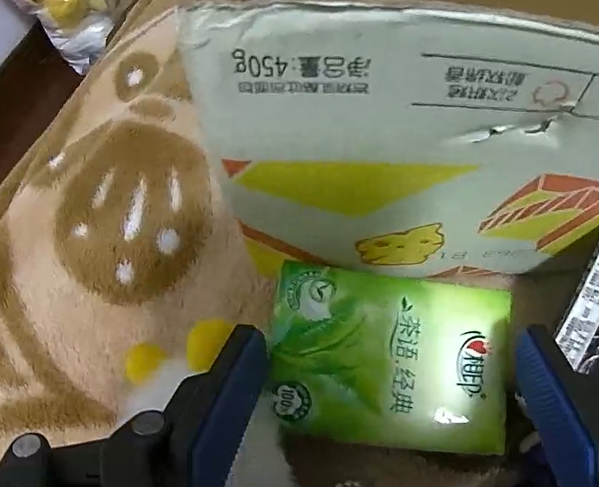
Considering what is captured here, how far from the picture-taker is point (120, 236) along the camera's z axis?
19.8 cm

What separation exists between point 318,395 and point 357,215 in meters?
0.050

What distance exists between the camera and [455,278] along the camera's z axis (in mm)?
159

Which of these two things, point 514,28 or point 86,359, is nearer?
point 514,28

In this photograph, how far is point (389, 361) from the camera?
115 millimetres

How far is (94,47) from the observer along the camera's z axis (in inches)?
32.31

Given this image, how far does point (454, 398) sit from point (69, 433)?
0.503 ft

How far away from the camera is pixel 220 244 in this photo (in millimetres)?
189

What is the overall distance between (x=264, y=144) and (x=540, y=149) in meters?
0.064

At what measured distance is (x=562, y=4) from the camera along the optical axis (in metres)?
0.186

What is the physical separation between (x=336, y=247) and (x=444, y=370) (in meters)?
0.050

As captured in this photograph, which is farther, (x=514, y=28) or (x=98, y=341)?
(x=98, y=341)

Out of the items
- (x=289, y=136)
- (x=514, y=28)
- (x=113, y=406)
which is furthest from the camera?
(x=113, y=406)

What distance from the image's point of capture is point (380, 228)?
0.416ft

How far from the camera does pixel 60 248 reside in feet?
0.648

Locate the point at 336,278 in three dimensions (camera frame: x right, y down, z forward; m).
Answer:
(0.010, 0.010, 0.129)

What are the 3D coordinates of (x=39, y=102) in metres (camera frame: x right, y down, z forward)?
(-0.621, -0.306, 0.891)

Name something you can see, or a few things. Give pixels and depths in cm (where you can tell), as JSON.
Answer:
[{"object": "green tissue pack", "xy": [390, 369], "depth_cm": 11.4}, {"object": "black-and-white plush", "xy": [244, 483]}]
